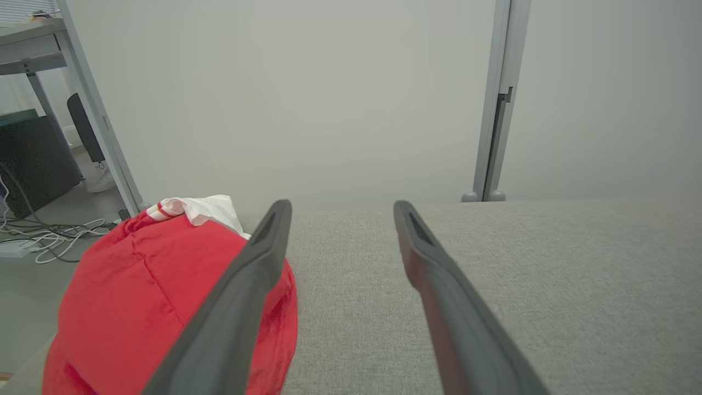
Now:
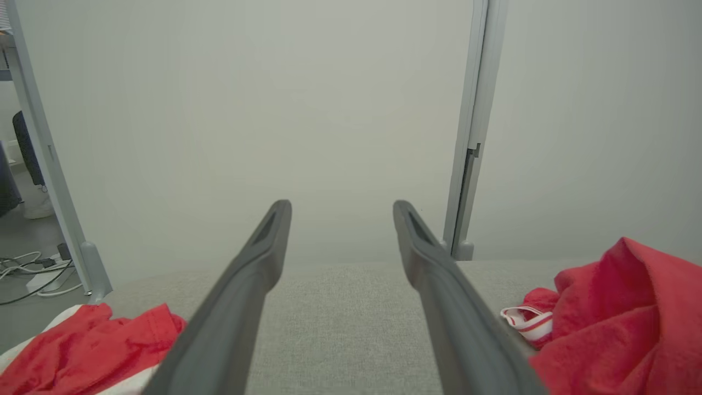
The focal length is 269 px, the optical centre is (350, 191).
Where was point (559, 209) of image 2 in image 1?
[598, 154]
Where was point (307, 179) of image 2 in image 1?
[335, 134]
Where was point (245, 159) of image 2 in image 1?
[277, 117]
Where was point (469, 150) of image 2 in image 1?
[501, 95]
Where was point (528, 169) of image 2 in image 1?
[565, 112]
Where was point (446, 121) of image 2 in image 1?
[475, 64]
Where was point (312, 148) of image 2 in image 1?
[339, 103]
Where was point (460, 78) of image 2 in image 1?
[489, 16]
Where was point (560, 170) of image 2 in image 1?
[601, 111]
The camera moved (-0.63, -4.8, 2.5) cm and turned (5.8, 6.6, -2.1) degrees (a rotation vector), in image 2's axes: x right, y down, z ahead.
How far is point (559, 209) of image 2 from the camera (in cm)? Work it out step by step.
In image 1: (598, 154)
Lens distortion: too large to triangulate
Depth ≈ 68.6 cm
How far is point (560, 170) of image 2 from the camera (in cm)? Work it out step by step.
In image 1: (601, 111)
Lens distortion: too large to triangulate
Depth ≈ 65.1 cm
